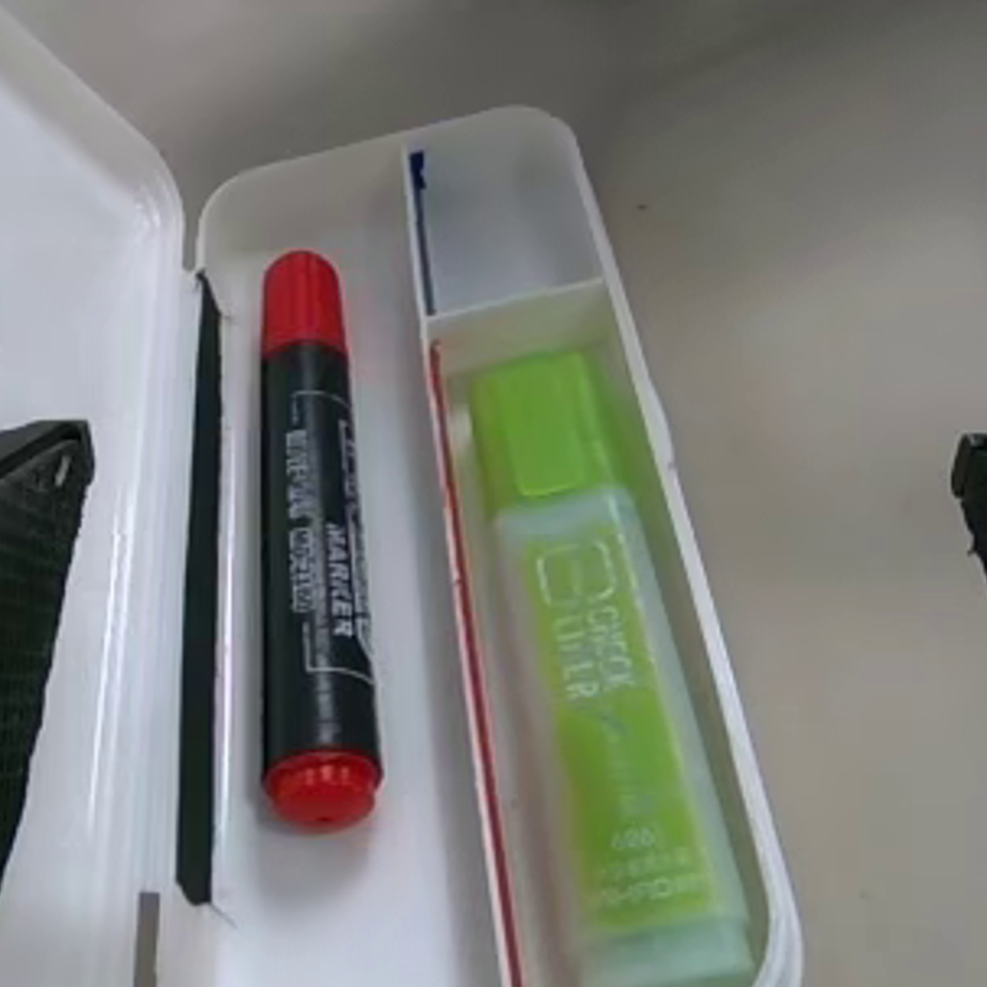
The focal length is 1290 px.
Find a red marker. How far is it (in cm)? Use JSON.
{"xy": [311, 539], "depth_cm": 22.4}
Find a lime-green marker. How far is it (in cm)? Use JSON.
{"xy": [614, 688], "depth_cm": 20.1}
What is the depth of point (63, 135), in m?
0.267
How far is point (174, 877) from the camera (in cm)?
19.7
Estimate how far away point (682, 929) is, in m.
0.174
